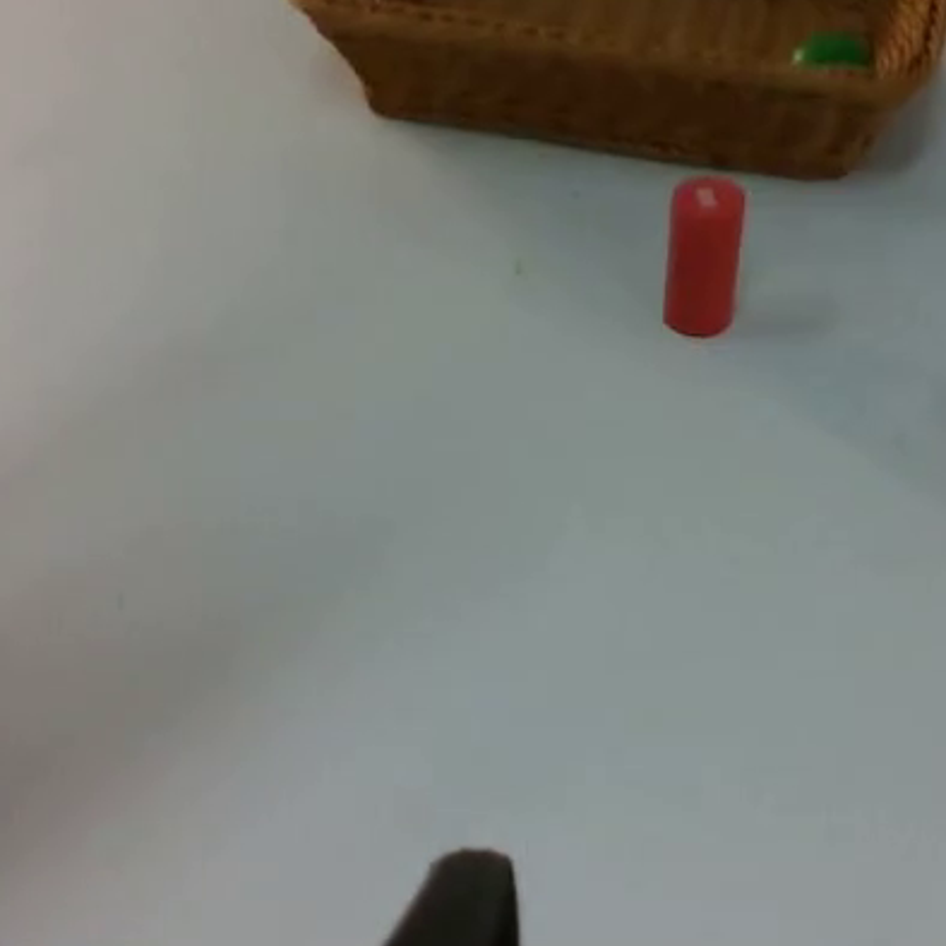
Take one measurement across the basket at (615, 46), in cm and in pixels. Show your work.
Real span ~ 26.5 cm
Opposite edges: (346, 58), (937, 58)
Span in pixels = 937 - 346 = 591 px
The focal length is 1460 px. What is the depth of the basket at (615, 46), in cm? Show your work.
Distance = focal length * real span / span in pixels = 1460 * 26.5 / 591 = 65.5 cm
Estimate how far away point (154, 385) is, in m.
0.59
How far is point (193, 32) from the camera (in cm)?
77.0
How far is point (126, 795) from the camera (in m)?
0.46
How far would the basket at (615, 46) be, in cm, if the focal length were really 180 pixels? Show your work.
Distance = focal length * real span / span in pixels = 180 * 26.5 / 591 = 8.1 cm
